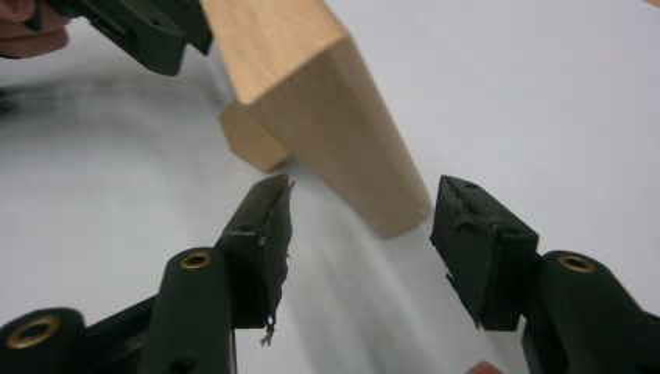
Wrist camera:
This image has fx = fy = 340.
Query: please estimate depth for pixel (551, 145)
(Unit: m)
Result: The depth is 0.203 meters.
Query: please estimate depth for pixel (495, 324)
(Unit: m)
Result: The depth is 0.077 meters.
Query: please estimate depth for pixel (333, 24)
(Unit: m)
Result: The depth is 0.076 meters.
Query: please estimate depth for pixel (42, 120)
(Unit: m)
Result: The depth is 0.239 meters.
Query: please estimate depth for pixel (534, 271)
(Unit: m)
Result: The depth is 0.070 meters.
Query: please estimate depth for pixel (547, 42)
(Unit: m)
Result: The depth is 0.260 meters.
